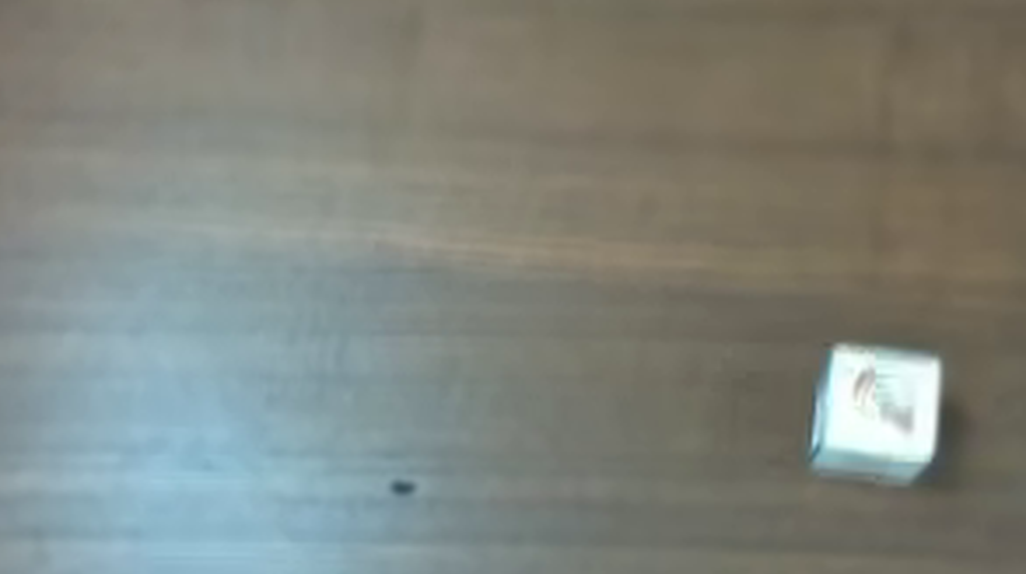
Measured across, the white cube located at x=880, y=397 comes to 3.5 centimeters.
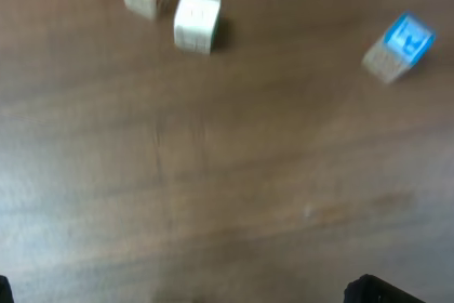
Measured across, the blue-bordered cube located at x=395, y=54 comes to 3.1 centimeters.
